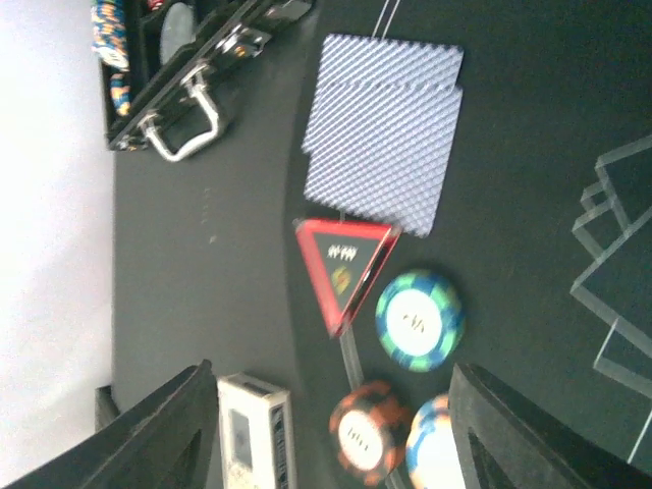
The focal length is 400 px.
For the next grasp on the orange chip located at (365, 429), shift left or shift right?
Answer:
Right.
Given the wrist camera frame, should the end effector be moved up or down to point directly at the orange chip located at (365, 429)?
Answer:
Down.
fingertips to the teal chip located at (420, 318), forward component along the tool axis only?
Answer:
6.9 cm.
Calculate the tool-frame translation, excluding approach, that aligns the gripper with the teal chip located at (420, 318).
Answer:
3.8 cm to the right, 3.1 cm down.
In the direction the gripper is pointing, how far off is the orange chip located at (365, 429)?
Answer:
6.1 cm.
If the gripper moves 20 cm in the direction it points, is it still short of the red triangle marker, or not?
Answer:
No.
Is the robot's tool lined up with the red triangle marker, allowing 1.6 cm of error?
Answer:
No.
